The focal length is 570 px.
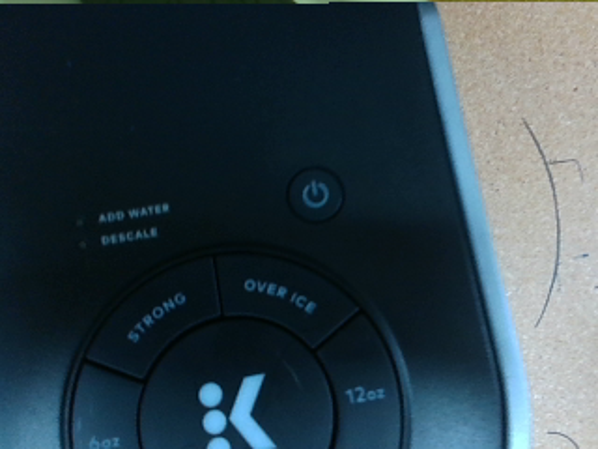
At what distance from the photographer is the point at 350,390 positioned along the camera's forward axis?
0.378ft

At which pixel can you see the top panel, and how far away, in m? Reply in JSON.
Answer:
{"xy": [225, 113], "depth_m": 0.125}

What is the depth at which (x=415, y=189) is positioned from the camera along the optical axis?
124 mm

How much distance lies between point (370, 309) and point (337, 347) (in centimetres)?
1.0

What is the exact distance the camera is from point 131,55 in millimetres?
127

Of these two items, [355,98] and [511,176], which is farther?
[511,176]

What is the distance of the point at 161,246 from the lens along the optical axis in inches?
4.72

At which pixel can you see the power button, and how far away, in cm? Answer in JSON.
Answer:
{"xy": [320, 195], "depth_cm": 12.3}

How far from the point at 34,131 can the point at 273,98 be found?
0.169 ft

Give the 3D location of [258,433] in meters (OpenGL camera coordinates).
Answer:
(-0.010, -0.041, -0.113)

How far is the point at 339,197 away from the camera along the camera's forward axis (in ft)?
0.40

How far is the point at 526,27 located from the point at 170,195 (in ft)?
1.38

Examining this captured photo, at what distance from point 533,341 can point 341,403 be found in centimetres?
35.1

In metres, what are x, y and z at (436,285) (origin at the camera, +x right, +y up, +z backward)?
(0.027, -0.013, -0.121)

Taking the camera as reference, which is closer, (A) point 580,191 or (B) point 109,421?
(B) point 109,421

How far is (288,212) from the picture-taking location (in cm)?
12.2

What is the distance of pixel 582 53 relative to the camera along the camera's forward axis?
0.46 metres

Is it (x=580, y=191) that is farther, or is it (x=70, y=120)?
(x=580, y=191)

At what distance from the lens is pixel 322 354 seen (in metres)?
0.12
